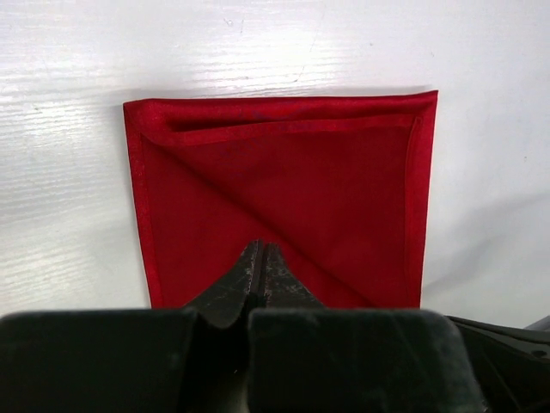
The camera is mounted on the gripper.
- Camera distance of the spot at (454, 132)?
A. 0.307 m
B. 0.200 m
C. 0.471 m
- A. 0.307 m
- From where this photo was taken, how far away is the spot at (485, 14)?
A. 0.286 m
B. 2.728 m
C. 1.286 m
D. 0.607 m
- A. 0.286 m
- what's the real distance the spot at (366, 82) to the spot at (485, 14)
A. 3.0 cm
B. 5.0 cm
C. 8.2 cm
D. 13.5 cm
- D. 13.5 cm
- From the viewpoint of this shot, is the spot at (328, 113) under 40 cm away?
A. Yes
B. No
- A. Yes
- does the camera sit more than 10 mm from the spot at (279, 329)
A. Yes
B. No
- A. Yes
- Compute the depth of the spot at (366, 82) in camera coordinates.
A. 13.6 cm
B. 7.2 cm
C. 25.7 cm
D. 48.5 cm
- C. 25.7 cm
